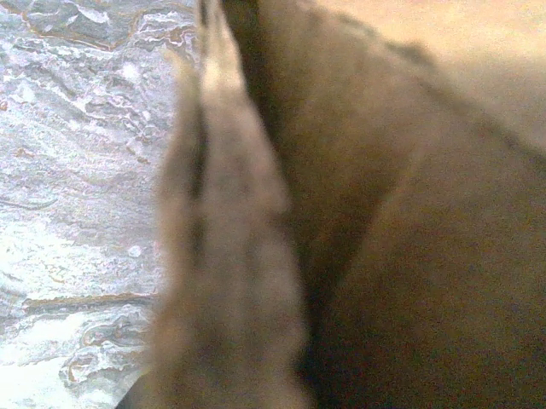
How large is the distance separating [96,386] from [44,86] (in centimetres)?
26.3

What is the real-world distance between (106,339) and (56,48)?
26.8 centimetres

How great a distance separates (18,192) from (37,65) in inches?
4.73

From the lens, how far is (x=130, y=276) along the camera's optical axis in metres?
0.283

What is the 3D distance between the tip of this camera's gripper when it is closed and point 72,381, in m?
0.253

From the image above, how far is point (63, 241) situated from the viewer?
27.8cm

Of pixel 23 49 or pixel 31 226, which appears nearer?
pixel 31 226

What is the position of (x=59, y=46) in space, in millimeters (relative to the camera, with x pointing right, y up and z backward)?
(-205, 149, -311)

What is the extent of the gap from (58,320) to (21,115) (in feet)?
0.593

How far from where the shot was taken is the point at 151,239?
0.961 ft

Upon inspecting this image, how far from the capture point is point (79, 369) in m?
0.261

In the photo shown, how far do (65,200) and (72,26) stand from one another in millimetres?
171

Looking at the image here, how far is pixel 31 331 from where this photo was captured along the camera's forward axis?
0.259 meters

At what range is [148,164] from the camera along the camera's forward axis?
0.306 meters

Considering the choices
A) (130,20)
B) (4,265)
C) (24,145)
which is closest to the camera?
(4,265)

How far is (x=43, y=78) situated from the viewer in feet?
0.990

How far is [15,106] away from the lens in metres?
0.292

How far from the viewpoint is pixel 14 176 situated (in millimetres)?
280

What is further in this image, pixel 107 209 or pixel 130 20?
pixel 130 20

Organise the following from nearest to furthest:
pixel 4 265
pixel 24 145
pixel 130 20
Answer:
pixel 4 265, pixel 24 145, pixel 130 20

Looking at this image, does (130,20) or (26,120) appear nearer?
(26,120)

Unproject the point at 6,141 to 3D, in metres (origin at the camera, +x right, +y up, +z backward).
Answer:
(-0.232, 0.054, -0.284)

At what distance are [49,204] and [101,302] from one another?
9.5 cm

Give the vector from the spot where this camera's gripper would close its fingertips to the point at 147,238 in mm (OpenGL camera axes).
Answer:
(-115, 6, -199)

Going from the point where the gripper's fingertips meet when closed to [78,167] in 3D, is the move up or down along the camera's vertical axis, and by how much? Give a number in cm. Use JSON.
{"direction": "up", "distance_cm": 6.8}

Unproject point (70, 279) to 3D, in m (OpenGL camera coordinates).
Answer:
(-0.170, -0.061, -0.273)
